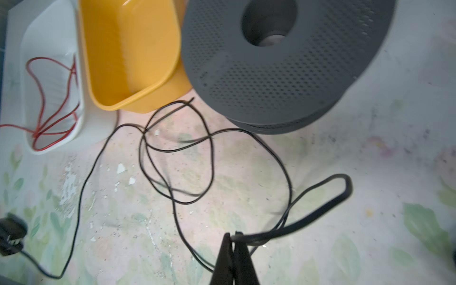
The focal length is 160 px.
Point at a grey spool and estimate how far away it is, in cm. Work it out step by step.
Position in the image: (274, 57)
Edges: (184, 67), (366, 67)
Span in the image = 366 - 184 = 182 px
True span ~ 17.2 cm
Depth = focal length * true span / span in the image = 160 * 17.2 / 182 = 15.1 cm
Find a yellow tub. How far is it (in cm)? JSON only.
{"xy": [130, 31], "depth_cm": 30.6}
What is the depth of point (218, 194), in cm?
23.3
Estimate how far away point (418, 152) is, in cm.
16.7
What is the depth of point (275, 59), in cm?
15.2
